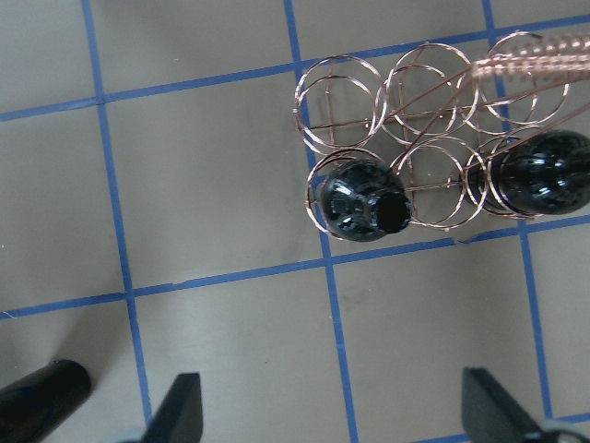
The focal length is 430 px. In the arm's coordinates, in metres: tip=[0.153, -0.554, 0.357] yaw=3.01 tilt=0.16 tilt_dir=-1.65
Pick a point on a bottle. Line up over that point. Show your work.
Bottle: pixel (365, 205)
Where the gripper would land: (311, 284)
Offset right in the image ≈ 0.034 m
Offset up in the image ≈ 0.074 m
Image right, in the arm's axes = (cos(yaw), sin(yaw)) = (cos(3.01), sin(3.01)) = (-0.991, 0.131)
Image up, in the arm's axes = (-sin(yaw), cos(yaw)) = (-0.131, -0.991)
Move = offset right × image right + offset up × image up = 0.034 × (-0.991, 0.131) + 0.074 × (-0.131, -0.991) = (-0.043, -0.069) m
Goal = tip + move = (0.153, -0.554) + (-0.043, -0.069) = (0.110, -0.623) m
Length of the move = √((-0.043)² + (-0.069)²) = 0.081 m
Lined up to begin with (within 0.02 m)? 0.081 ≥ 0.02, so no
